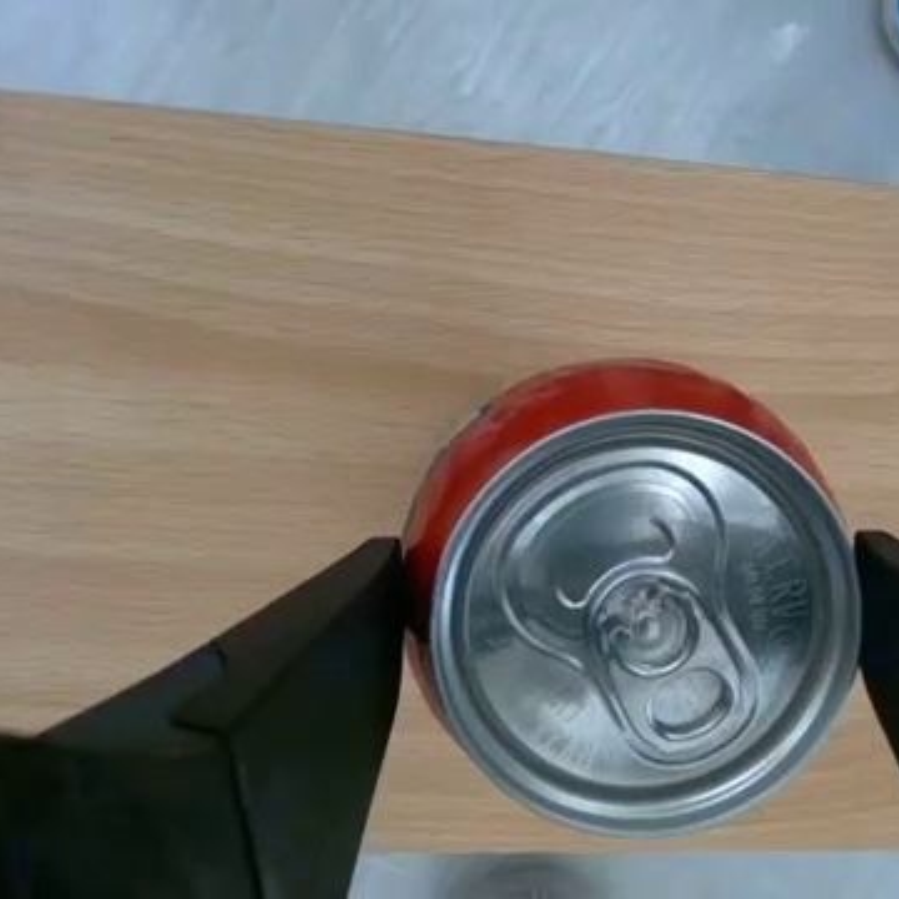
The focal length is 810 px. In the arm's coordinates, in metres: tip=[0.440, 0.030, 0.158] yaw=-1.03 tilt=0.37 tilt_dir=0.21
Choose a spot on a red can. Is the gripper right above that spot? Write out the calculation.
Red can: at (640, 613)
Spot straight below the gripper: (627, 587)
Gap right in the picture: about 0.000 m
Gap up in the picture: about -0.001 m
Picture right, in the arm's axes = (cos(yaw), sin(yaw)) = (cos(-1.03), sin(-1.03)) = (0.515, -0.857)
Picture up, in the arm's axes = (-sin(yaw), cos(yaw)) = (0.857, 0.515)
Move = gap right * picture right + gap up * picture up = 0.000 * (0.515, -0.857) + (-0.001) * (0.857, 0.515) = (-0.001, -0.001) m
Target = tip + move = (0.440, 0.030) + (-0.001, -0.001) = (0.439, 0.029) m
Distance to move = sqrt((-0.001)^2 + (-0.001)^2) = 0.001 m
Lined up (within 0.02 m)? 0.001 < 0.02, so yes
